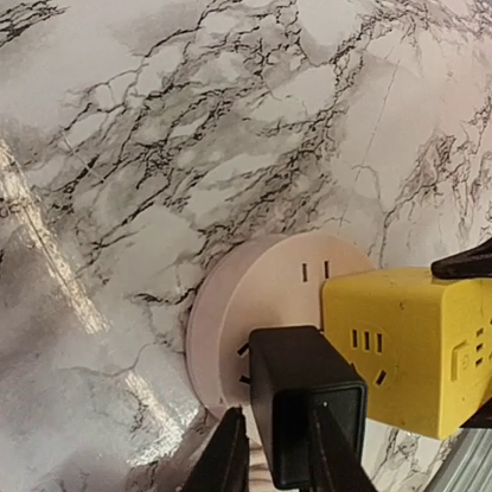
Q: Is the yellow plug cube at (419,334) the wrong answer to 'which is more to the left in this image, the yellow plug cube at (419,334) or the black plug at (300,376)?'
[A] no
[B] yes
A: B
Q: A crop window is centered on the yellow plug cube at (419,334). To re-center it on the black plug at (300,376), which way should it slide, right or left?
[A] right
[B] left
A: B
